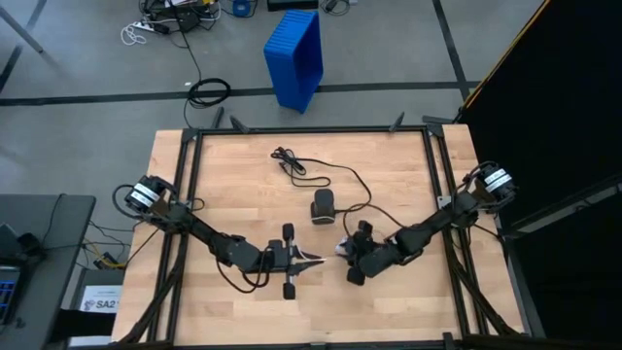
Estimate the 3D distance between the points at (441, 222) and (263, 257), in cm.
43.8
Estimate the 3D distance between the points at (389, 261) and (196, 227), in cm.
47.7
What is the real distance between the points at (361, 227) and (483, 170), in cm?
36.7
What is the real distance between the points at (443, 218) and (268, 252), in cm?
42.9
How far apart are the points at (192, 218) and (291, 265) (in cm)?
26.4
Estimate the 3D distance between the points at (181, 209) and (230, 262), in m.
0.182
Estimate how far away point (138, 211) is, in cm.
67.4
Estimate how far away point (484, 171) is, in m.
0.696
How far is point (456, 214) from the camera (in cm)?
69.5
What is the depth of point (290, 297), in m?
0.738
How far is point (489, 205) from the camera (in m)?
0.666
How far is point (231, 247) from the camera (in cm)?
72.0
